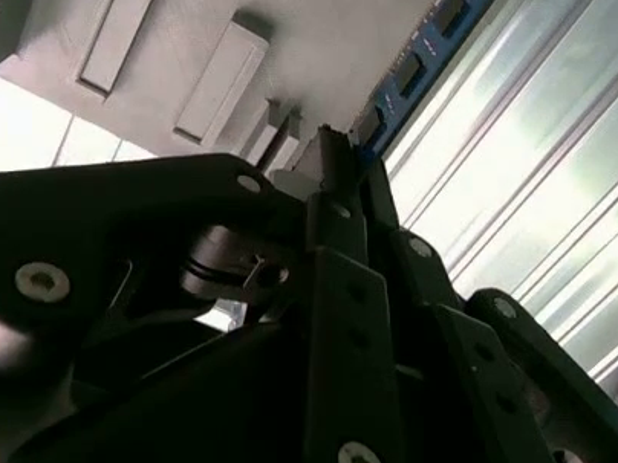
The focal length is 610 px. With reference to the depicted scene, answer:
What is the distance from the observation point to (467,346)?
0.094m

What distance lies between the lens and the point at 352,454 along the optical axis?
0.067 meters

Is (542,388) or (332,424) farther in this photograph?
(542,388)

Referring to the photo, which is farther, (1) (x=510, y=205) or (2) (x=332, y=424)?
(1) (x=510, y=205)

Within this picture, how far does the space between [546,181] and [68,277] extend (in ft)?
0.851

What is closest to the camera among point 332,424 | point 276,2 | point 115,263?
point 332,424

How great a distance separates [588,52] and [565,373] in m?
0.192

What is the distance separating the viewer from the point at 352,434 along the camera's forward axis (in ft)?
0.228

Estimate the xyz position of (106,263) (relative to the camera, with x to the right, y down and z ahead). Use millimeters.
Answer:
(-27, 4, 81)

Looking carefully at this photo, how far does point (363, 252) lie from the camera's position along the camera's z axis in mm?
113

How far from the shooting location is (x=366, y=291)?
0.095m

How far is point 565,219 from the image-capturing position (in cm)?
30.0

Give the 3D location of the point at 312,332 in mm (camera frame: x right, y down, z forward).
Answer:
(0, 14, 82)

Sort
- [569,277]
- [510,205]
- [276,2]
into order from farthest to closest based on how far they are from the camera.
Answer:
[569,277]
[510,205]
[276,2]

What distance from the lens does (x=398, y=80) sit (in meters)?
0.157

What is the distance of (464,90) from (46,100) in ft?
0.603

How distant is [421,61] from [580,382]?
85mm

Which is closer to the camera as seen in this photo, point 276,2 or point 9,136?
point 276,2

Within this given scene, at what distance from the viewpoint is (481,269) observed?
12.49 inches

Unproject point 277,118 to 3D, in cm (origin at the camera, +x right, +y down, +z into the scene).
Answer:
(-1.3, -4.7, 25.1)

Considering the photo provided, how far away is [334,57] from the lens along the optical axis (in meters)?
0.249

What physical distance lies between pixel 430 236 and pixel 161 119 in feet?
0.466

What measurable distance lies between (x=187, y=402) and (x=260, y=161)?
7.59 inches
